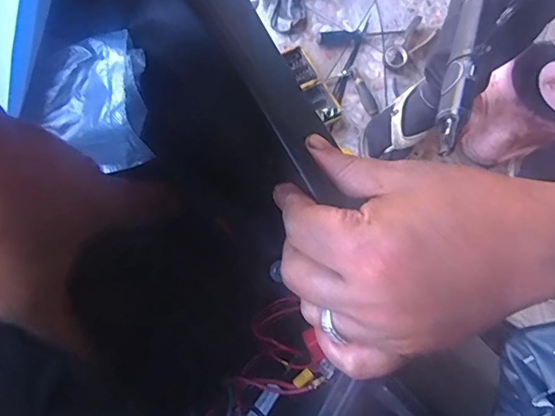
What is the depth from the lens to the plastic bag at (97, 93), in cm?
26.8
